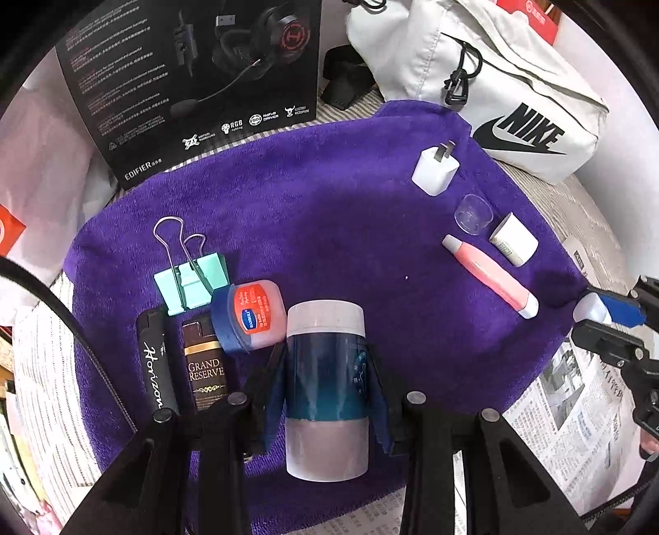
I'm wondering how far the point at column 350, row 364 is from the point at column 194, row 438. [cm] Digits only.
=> 6.4
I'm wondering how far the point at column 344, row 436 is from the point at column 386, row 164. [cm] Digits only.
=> 19.2
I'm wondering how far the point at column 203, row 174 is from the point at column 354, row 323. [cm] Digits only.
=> 13.5
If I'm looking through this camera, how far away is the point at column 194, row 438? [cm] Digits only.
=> 6.3
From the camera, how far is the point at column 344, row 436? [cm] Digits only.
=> 8.5
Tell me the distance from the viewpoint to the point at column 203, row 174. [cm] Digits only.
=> 14.3
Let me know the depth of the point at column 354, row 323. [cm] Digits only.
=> 10.2
